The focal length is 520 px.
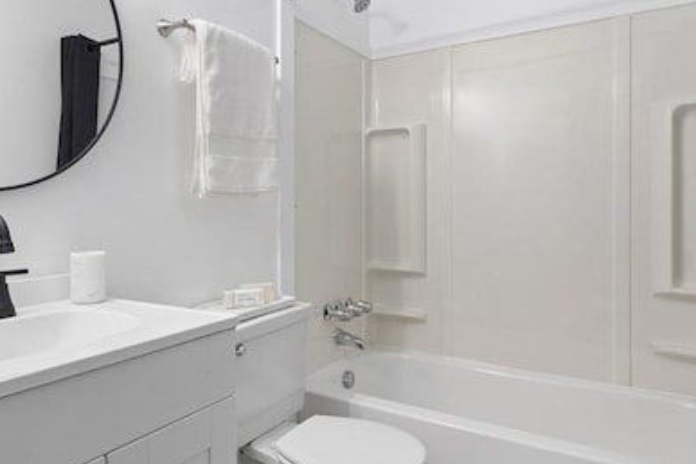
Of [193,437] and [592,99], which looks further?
[592,99]

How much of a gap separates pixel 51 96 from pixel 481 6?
200cm

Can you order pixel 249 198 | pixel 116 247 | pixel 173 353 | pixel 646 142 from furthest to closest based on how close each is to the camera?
pixel 646 142 > pixel 249 198 > pixel 116 247 > pixel 173 353

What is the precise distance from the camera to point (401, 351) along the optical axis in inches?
105

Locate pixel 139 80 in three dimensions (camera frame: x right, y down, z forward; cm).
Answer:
(-60, -44, 140)

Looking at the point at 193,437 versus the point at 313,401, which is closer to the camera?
the point at 193,437

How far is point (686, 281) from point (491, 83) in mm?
1110

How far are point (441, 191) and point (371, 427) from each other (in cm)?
131

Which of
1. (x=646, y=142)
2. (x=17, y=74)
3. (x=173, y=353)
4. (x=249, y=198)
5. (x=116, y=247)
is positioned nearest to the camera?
(x=173, y=353)

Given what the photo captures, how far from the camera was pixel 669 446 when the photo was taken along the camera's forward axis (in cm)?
217

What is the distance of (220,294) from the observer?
1745 millimetres

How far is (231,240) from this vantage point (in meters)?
1.79

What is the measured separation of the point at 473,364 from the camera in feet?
8.29

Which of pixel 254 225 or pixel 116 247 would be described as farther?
pixel 254 225

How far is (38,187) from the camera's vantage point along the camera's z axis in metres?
1.15

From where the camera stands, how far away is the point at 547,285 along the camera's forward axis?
2.40 metres

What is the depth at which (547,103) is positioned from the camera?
2.37 metres

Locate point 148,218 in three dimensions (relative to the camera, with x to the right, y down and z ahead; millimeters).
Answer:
(-585, -41, 1451)

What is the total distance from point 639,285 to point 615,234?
0.21m

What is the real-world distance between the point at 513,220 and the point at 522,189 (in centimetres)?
14

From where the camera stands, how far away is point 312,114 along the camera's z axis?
2.24m

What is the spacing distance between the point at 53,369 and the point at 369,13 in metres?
2.47

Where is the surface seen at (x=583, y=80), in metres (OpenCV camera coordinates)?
(0.98, -0.65, 2.30)
